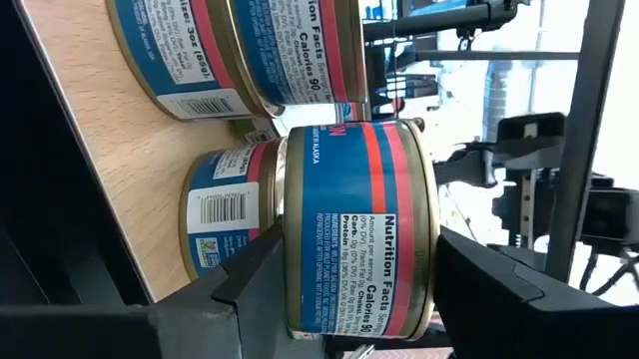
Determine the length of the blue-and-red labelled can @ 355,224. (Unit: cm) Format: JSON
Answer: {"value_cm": 6.9}
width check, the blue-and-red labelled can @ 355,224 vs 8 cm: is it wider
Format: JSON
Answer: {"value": false}
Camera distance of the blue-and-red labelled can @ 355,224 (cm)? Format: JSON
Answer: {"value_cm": 9.1}
